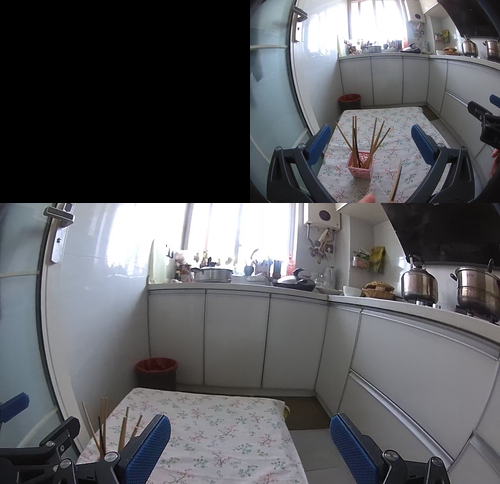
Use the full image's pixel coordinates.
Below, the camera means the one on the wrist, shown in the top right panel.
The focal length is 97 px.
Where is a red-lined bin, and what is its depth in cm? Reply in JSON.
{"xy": [350, 101], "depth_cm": 98.0}
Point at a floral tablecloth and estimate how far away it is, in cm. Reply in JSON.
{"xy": [406, 134], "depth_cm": 46.8}
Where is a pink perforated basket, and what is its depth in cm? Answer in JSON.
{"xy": [360, 166], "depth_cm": 27.6}
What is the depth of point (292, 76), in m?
0.27
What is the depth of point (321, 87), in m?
0.71
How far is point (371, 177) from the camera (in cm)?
26.3
